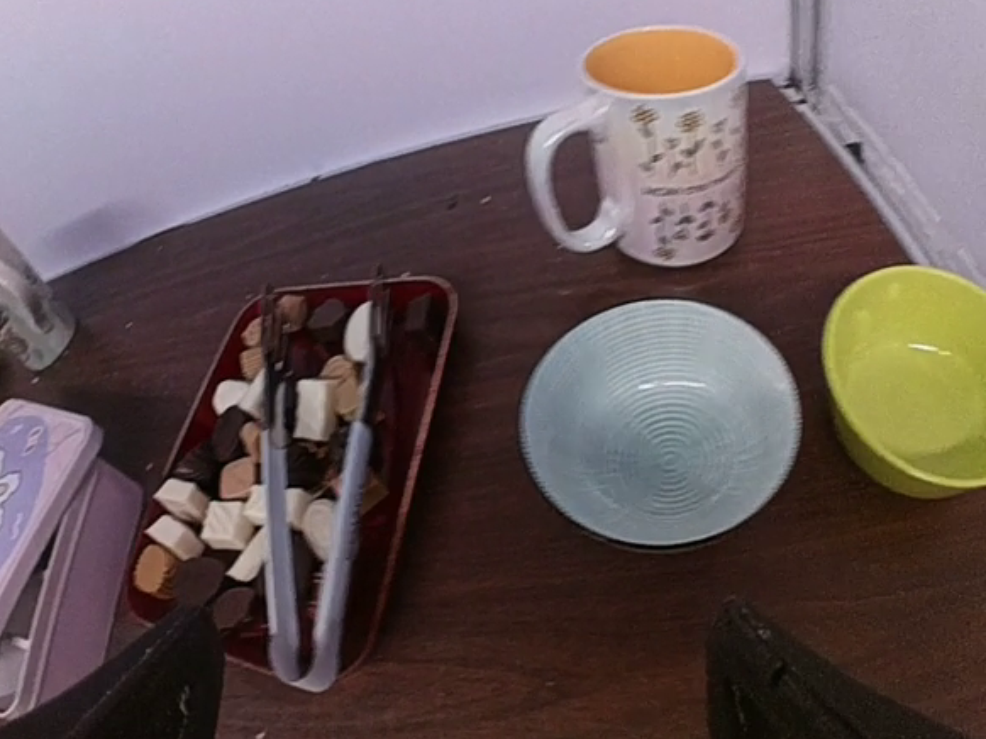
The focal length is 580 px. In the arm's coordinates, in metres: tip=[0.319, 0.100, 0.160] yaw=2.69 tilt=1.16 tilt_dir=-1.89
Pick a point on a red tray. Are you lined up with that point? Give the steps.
Red tray: at (415, 365)
Going straight down, the gripper lands at: (574, 701)
Offset right in the image ≈ -0.069 m
Offset up in the image ≈ 0.188 m
Image right, in the arm's axes = (cos(yaw), sin(yaw)) = (cos(2.69), sin(2.69)) = (-0.900, 0.436)
Image up, in the arm's axes = (-sin(yaw), cos(yaw)) = (-0.436, -0.900)
Move = offset right × image right + offset up × image up = -0.069 × (-0.900, 0.436) + 0.188 × (-0.436, -0.900) = (-0.020, -0.199) m
Goal = tip + move = (0.319, 0.100) + (-0.020, -0.199) = (0.299, -0.099) m
Length of the move = √((-0.020)² + (-0.199)²) = 0.200 m
Lined up (within 0.02 m)? 0.200 ≥ 0.02, so no
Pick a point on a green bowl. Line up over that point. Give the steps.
Green bowl: at (905, 331)
Going straight down, the gripper lands at: (574, 701)
Offset right in the image ≈ 0.197 m
Offset up in the image ≈ 0.131 m
Image right, in the arm's axes = (cos(yaw), sin(yaw)) = (cos(2.69), sin(2.69)) = (-0.900, 0.436)
Image up, in the arm's axes = (-sin(yaw), cos(yaw)) = (-0.436, -0.900)
Move = offset right × image right + offset up × image up = 0.197 × (-0.900, 0.436) + 0.131 × (-0.436, -0.900) = (-0.234, -0.032) m
Goal = tip + move = (0.319, 0.100) + (-0.234, -0.032) = (0.085, 0.068) m
Length of the move = √((-0.234)² + (-0.032)²) = 0.236 m
Lined up already (within 0.02 m)? 0.236 ≥ 0.02, so no
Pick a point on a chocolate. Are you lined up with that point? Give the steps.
Chocolate: at (197, 582)
Going straight down, the gripper lands at: (574, 701)
Offset right in the image ≈ -0.185 m
Offset up in the image ≈ 0.059 m
Image right, in the arm's axes = (cos(yaw), sin(yaw)) = (cos(2.69), sin(2.69)) = (-0.900, 0.436)
Image up, in the arm's axes = (-sin(yaw), cos(yaw)) = (-0.436, -0.900)
Move = offset right × image right + offset up × image up = -0.185 × (-0.900, 0.436) + 0.059 × (-0.436, -0.900) = (0.141, -0.134) m
Goal = tip + move = (0.319, 0.100) + (0.141, -0.134) = (0.460, -0.034) m
Length of the move = √(0.141² + (-0.134)²) = 0.195 m
Lined up (within 0.02 m)? 0.195 ≥ 0.02, so no
